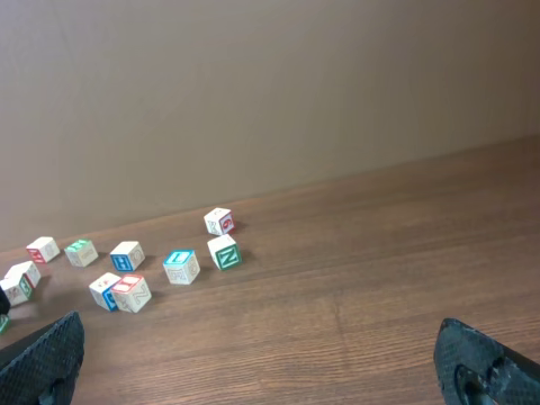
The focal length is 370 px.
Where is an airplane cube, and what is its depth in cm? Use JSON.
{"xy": [181, 268], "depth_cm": 43.5}
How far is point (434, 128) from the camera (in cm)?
61.2
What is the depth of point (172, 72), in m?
0.559
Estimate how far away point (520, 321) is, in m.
0.298
